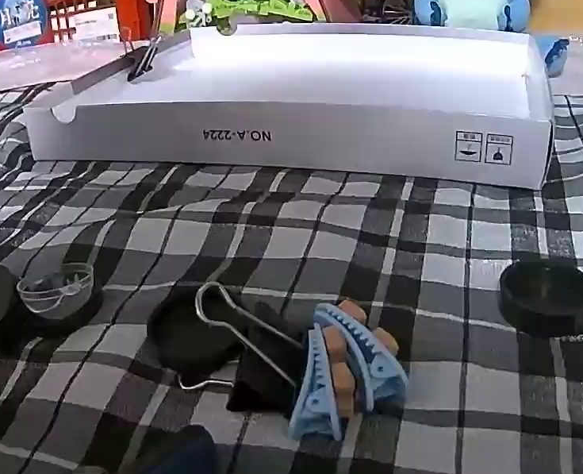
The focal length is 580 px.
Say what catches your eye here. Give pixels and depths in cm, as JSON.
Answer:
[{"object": "blue hair clip", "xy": [347, 375], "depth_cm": 16.2}, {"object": "black binder clip", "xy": [255, 353], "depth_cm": 17.4}, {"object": "black lid", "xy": [545, 294], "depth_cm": 19.4}]

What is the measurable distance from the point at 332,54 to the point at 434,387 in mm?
362

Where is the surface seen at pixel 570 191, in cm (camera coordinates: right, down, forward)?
(12.9, -2.3, 25.5)

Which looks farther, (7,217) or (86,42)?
(86,42)

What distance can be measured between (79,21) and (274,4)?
0.279 meters

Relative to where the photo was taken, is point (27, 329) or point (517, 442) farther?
point (27, 329)

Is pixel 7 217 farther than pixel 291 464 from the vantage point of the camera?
Yes

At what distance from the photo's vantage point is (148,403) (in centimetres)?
17.3

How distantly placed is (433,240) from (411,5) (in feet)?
1.343

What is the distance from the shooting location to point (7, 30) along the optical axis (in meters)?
0.671

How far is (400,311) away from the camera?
0.643ft

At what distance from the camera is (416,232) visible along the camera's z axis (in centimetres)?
23.7

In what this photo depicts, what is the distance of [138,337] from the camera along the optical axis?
0.195 metres

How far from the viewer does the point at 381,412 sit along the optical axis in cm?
16.1

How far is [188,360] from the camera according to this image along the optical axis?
182mm

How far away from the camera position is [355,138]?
27.6 cm

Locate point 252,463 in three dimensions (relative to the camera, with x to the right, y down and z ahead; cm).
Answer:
(-1.2, 5.9, 15.0)

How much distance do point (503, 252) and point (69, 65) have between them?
0.513 m
